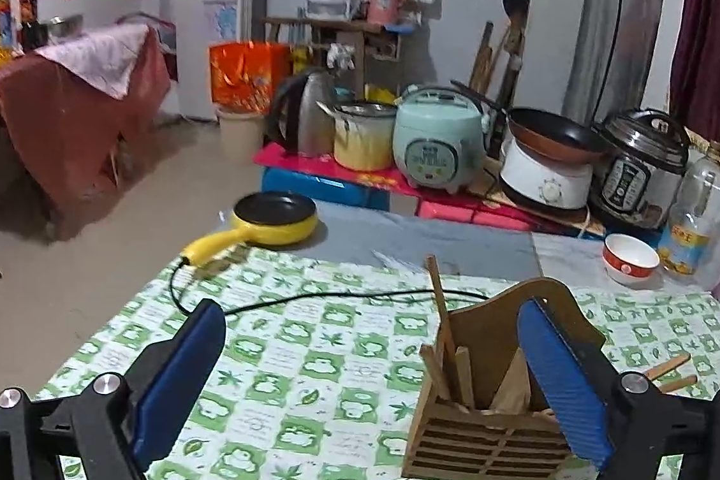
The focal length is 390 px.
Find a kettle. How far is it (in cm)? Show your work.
Location: (298, 125)
Edges: (300, 155), (301, 72)
Size in pixels = √((301 − 300)² + (155 − 72)²) = 83 px
Real size ≈ 21.6 cm
Distance = focal length × real size ÷ size in pixels = 390 × 21.6 ÷ 83 = 101.5 cm
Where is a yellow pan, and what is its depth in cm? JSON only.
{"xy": [270, 217], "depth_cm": 64.9}
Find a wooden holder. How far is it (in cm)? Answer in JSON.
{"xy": [454, 442], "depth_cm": 25.8}
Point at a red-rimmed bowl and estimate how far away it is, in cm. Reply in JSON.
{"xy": [631, 261], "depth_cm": 59.7}
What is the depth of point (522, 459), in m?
0.255
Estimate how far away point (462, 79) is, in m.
2.308
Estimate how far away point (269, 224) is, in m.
0.631
